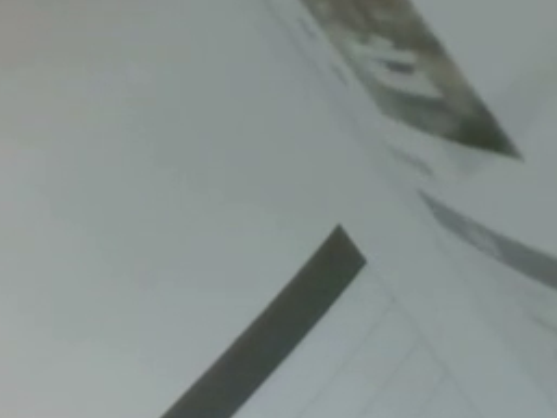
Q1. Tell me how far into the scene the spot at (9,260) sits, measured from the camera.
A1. 6.7 inches.

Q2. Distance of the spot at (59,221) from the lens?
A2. 6.8 inches.

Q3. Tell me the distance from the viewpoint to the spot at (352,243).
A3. 7.8 inches.

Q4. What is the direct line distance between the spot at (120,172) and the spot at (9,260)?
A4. 0.8 inches.

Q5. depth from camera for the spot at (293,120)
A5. 7.6 inches.

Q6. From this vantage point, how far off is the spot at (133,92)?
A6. 7.1 inches.

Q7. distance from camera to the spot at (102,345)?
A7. 7.0 inches.

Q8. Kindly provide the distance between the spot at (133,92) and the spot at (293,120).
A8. 1.0 inches.

